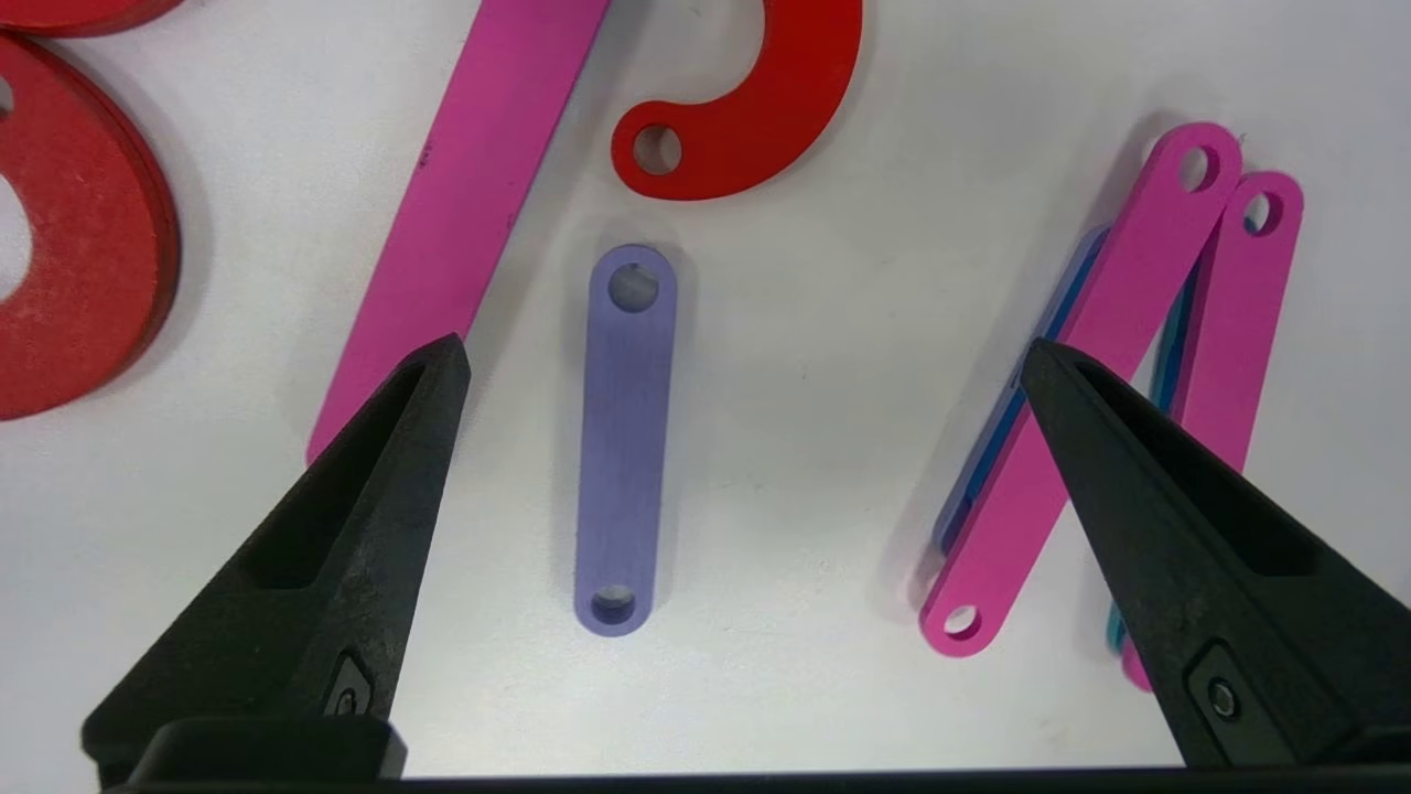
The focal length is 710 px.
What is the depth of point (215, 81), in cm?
13.0
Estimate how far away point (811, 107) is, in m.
0.140
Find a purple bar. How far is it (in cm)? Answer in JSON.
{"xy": [623, 441], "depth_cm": 15.1}
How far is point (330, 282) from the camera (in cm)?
14.1
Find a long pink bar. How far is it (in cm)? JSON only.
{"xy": [473, 197], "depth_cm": 13.0}
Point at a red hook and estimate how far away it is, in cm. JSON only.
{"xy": [761, 104], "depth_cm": 13.8}
